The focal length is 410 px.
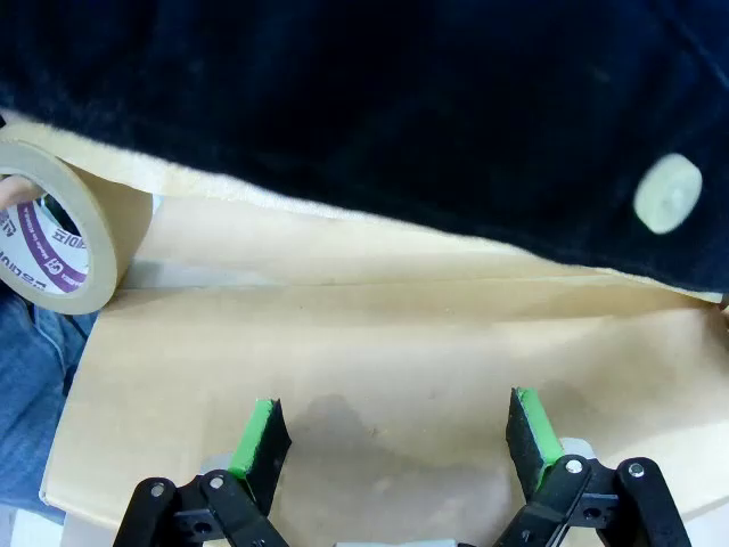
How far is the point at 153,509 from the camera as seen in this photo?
80mm
